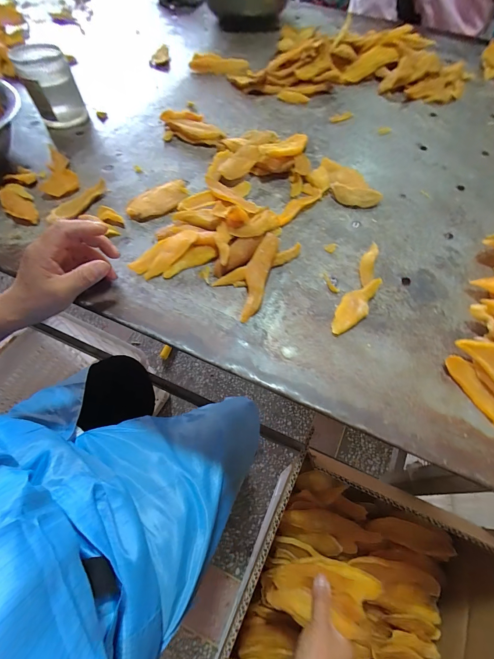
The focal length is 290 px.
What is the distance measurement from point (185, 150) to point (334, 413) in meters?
0.55

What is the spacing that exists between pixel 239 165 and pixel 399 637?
79.5 cm

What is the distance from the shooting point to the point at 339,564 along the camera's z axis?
378 millimetres

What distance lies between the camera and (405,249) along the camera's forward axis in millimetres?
436

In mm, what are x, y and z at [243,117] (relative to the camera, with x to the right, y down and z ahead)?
(-4, -432, 660)

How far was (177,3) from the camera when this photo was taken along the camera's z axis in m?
0.97

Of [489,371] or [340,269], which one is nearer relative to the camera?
[489,371]

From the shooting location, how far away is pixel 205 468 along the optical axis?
0.46 m

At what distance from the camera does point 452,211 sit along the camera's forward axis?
487mm

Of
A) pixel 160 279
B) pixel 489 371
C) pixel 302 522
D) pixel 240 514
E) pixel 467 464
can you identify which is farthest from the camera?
pixel 240 514

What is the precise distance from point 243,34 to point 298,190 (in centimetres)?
68.8

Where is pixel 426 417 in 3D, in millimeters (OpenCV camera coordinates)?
(190, 95, 288)

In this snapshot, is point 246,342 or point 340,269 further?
point 340,269

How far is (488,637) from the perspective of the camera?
331 millimetres

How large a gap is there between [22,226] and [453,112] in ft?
2.84

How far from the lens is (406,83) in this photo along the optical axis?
2.293 ft

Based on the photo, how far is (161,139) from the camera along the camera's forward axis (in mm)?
591

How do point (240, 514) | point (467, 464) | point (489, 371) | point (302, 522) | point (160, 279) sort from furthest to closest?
point (240, 514), point (302, 522), point (160, 279), point (489, 371), point (467, 464)

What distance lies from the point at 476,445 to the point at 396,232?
1.065 feet

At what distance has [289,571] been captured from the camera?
377 millimetres

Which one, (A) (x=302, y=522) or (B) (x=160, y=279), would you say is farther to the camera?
(A) (x=302, y=522)

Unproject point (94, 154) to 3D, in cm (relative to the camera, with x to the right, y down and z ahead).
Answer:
(-27.0, -30.5, 57.4)

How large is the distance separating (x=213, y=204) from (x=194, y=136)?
21.5 cm
